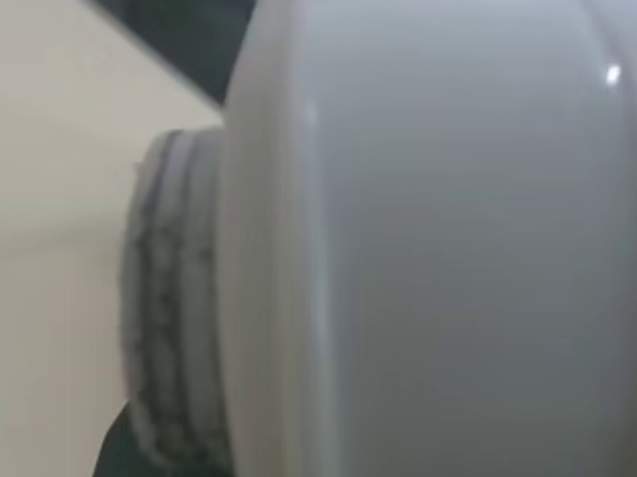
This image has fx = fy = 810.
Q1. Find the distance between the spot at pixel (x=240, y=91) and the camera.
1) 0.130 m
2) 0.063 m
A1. 2

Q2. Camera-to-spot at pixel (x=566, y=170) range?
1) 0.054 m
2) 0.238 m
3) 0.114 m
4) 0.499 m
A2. 1

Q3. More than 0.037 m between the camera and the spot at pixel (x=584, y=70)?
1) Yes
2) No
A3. 1

